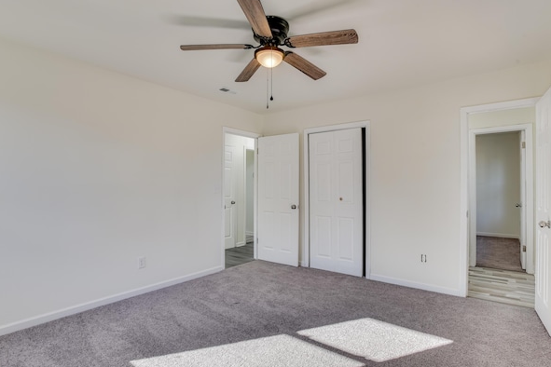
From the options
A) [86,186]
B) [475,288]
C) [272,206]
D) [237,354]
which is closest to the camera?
[237,354]

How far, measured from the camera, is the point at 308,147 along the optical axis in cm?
460

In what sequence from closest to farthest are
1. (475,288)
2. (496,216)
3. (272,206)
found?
1. (475,288)
2. (272,206)
3. (496,216)

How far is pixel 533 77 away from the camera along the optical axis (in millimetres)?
3039

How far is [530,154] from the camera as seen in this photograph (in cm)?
420

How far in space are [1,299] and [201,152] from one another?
2.52m

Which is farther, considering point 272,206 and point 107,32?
point 272,206

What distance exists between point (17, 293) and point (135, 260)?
106cm

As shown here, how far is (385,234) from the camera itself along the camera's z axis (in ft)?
12.8

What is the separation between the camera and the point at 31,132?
2667 mm

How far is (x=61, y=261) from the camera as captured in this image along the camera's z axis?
2832mm

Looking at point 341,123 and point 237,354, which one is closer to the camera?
point 237,354

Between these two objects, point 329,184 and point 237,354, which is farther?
point 329,184

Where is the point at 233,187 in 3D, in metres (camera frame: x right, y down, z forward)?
(-0.82, 0.08, 5.84)

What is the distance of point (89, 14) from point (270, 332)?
112 inches

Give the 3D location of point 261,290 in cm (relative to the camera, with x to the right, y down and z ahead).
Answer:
(-17, 128, 357)

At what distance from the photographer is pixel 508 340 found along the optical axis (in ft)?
7.91

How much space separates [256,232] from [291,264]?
83cm

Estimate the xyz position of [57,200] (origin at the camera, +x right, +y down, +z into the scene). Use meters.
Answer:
(-2.07, 0.16, 2.82)

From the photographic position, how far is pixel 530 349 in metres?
2.27

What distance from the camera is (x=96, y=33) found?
2.42 meters

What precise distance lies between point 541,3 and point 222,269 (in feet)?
14.0

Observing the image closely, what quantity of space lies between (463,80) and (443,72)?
1.12 feet
